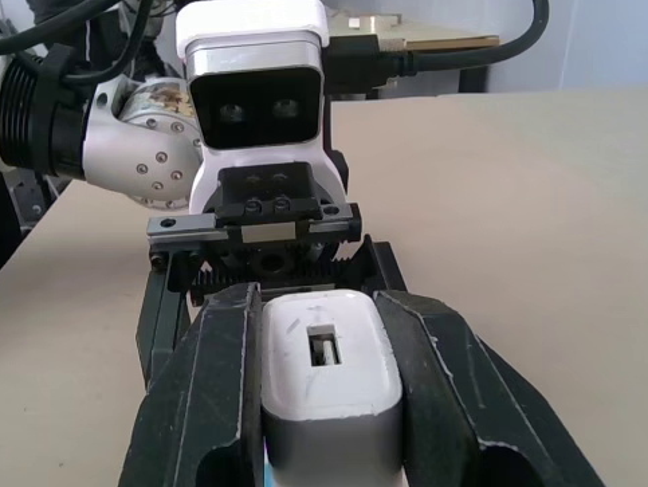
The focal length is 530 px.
Pick the nearer of the surface at (299, 361) and the surface at (74, 397). surface at (299, 361)
Determine the distance from the surface at (132, 73) to the surface at (108, 330). (Unit: mm) Leave out the unit. 132
I want to know how far the surface at (108, 330) is from the camera. (Unit: mm) Leave out the unit. 228
